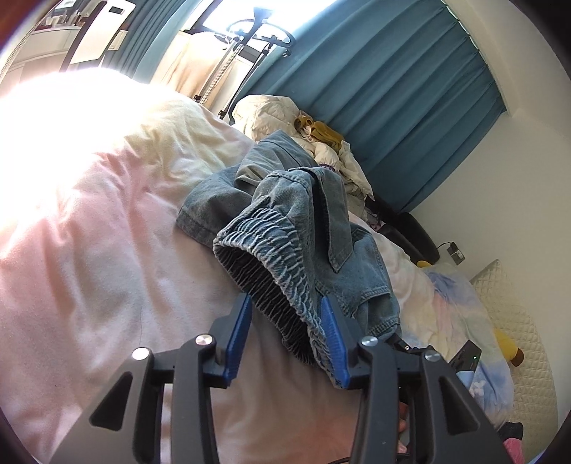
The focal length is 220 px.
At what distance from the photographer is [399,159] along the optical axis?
1486mm

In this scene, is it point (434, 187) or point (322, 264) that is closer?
point (322, 264)

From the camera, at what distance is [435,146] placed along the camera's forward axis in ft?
4.54

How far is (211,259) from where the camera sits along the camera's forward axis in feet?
0.72

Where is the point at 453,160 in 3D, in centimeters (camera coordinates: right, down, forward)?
(151.8, -75.4, 142.9)

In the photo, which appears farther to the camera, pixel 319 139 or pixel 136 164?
pixel 319 139

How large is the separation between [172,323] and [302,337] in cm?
11.9

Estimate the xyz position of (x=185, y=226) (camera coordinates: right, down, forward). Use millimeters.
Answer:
(-104, -18, 212)

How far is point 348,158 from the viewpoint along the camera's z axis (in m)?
1.09

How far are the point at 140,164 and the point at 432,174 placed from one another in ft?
6.82

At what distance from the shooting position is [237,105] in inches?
36.53

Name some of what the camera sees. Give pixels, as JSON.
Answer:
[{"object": "quilted pillow", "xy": [517, 321]}, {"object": "drying rack", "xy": [249, 43]}, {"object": "yellow toy", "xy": [506, 346]}]

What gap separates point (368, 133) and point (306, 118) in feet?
1.89

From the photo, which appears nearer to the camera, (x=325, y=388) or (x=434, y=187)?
(x=325, y=388)

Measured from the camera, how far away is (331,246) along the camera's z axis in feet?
0.84

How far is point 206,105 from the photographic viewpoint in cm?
101.1

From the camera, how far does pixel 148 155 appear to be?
22.0cm

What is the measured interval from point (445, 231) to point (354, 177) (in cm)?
103.6
